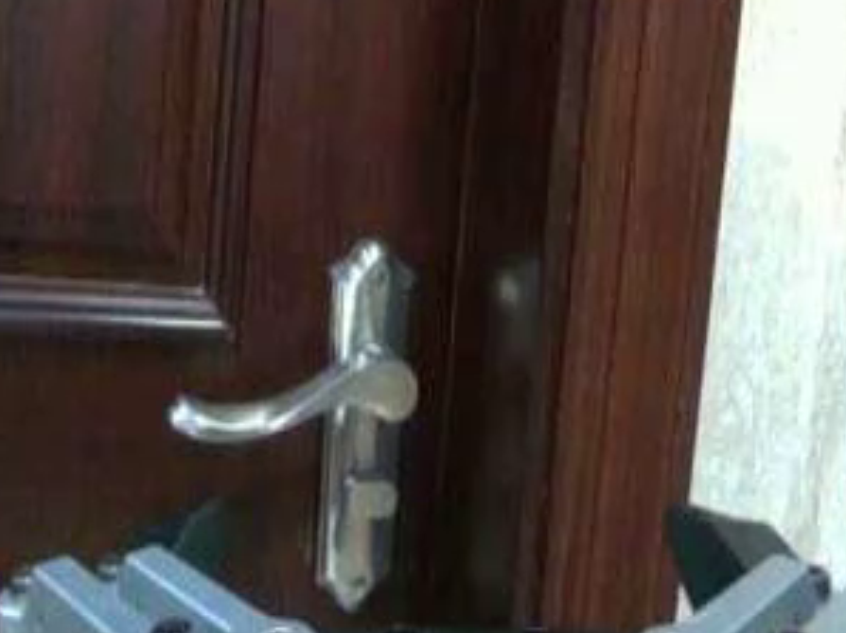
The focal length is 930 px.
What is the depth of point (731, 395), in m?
0.442
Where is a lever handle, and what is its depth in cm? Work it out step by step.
Location: (373, 378)
Edge pixels: (168, 416), (415, 379)
Size in pixels = √((415 - 168)² + (416 - 379)²) = 250 px
Physical size ≈ 11.9 cm
Distance = focal length · physical size / size in pixels = 930 · 11.9 / 250 = 44.3 cm
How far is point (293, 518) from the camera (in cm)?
48.0
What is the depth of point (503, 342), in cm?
44.8
